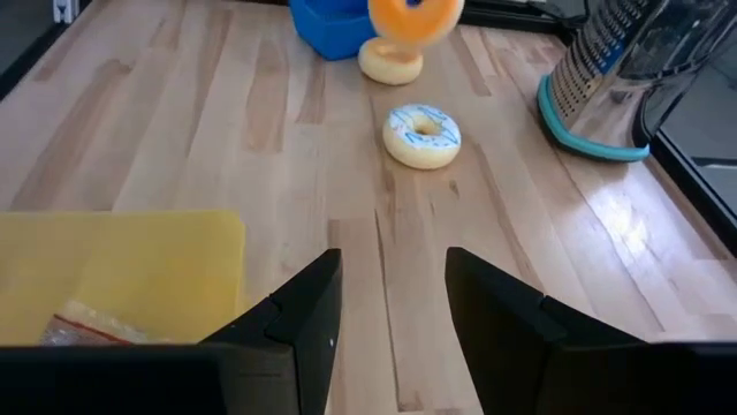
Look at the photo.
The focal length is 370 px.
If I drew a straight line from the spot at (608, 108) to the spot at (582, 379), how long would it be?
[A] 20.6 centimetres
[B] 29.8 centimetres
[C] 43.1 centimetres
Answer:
C
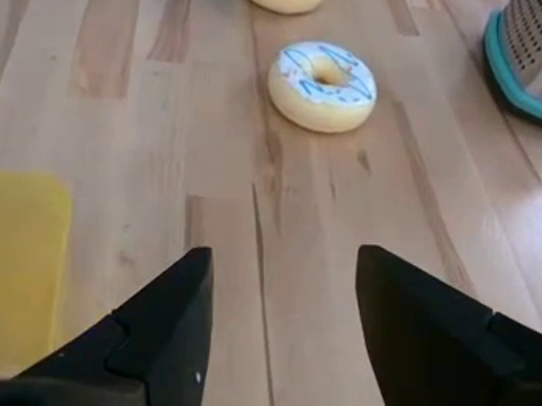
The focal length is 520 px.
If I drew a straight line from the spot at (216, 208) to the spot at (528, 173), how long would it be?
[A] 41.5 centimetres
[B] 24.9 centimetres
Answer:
B
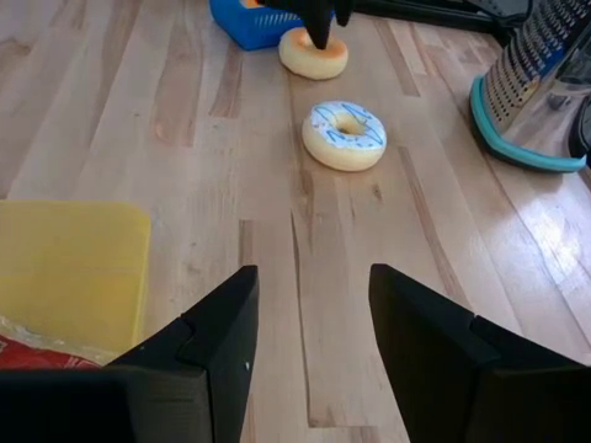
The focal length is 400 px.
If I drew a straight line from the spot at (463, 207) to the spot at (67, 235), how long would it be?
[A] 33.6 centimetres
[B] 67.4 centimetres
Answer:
A
